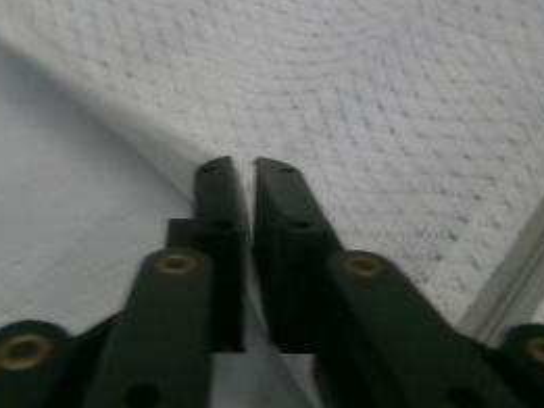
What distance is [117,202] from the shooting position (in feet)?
0.38

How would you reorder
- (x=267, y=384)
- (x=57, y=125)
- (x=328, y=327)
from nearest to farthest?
(x=328, y=327), (x=267, y=384), (x=57, y=125)

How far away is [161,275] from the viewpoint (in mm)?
69

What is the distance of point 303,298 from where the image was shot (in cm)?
8.2

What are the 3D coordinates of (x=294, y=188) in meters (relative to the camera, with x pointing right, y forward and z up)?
(0.004, 0.093, 0.003)

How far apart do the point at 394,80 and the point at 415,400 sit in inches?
4.47

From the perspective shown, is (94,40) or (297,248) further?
(94,40)

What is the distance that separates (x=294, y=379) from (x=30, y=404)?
0.197ft

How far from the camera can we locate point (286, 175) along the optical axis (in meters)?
0.10

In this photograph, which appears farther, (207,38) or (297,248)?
(207,38)

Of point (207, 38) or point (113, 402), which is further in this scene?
point (207, 38)

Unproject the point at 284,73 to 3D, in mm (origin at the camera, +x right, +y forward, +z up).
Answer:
(3, 141, 40)

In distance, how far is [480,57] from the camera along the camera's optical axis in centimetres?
15.5

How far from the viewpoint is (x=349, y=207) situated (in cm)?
12.7

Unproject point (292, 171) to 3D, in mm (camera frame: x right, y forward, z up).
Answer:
(4, 101, 7)

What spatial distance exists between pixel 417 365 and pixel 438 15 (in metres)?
0.14

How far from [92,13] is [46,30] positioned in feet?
0.05

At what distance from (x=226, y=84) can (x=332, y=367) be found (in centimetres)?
9.0

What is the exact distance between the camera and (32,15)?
131 mm

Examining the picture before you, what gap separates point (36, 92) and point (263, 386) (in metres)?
0.10

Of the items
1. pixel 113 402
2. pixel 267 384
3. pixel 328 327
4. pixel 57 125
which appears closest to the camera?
pixel 113 402

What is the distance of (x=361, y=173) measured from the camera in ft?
0.43

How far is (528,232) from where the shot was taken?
0.437 ft
